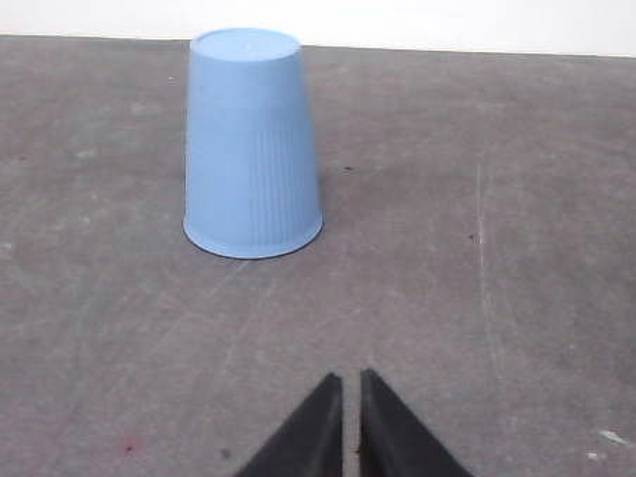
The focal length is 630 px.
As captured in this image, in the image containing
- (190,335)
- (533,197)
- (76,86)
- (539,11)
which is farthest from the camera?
(539,11)

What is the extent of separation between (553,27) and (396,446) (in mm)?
671

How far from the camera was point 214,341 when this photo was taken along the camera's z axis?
300 mm

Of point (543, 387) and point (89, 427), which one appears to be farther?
point (543, 387)

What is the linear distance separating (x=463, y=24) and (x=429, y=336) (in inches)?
18.40

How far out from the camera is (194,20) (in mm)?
680

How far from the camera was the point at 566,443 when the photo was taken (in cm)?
25.2

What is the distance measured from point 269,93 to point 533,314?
0.572 feet

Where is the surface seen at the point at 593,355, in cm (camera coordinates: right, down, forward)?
(13.0, 5.5, 29.6)

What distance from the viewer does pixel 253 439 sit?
253 mm

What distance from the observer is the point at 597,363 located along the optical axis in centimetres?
29.1

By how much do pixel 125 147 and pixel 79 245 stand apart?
130mm

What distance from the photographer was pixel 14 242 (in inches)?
14.39

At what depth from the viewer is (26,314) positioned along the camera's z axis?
314mm

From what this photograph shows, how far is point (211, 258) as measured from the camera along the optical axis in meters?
0.357

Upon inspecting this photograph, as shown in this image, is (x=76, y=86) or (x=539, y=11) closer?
(x=76, y=86)

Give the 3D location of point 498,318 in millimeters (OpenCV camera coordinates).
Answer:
(91, 41, 317)

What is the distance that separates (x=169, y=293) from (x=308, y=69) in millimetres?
365

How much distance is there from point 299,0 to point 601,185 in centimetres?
37.5

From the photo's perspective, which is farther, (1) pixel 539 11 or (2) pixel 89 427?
(1) pixel 539 11

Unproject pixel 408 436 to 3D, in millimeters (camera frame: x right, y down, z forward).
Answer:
(14, 30, 96)

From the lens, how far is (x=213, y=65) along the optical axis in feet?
1.030

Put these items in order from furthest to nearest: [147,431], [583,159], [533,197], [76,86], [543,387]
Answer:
[76,86] → [583,159] → [533,197] → [543,387] → [147,431]
